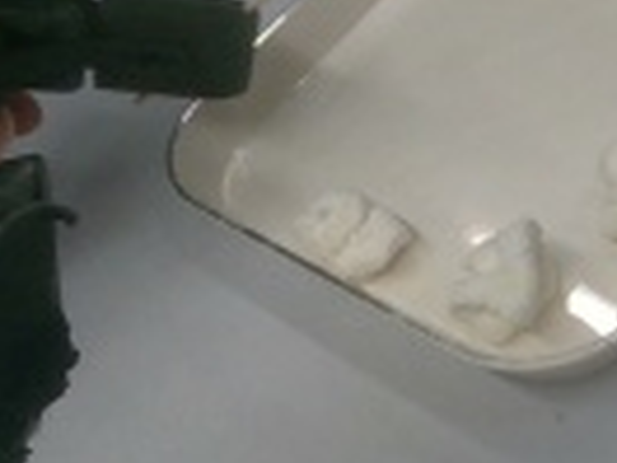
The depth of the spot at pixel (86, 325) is 11 inches.
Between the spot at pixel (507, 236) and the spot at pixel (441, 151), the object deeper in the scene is the spot at pixel (441, 151).
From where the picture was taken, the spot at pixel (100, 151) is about 13 inches away.
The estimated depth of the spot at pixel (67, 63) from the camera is 10 inches.
